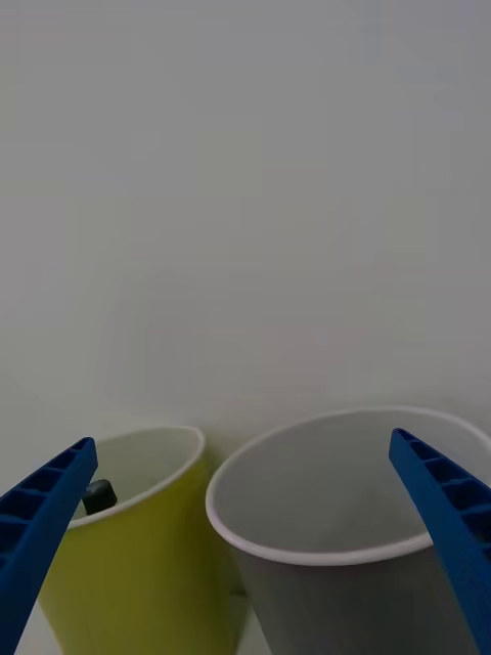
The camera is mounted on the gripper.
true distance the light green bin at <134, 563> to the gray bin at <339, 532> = 18.9 centimeters
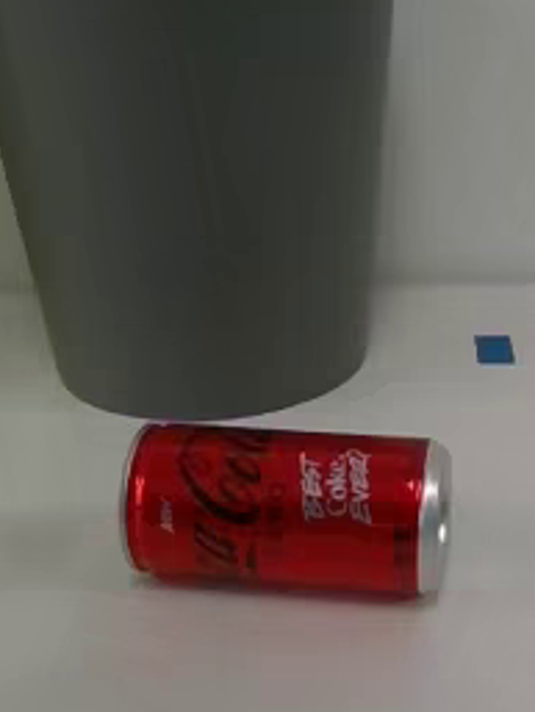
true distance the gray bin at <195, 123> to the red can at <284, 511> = 17.0 centimeters
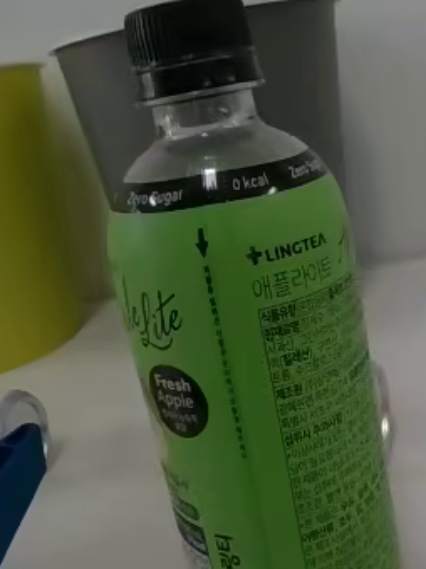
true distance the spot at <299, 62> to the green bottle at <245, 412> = 30.0 centimeters
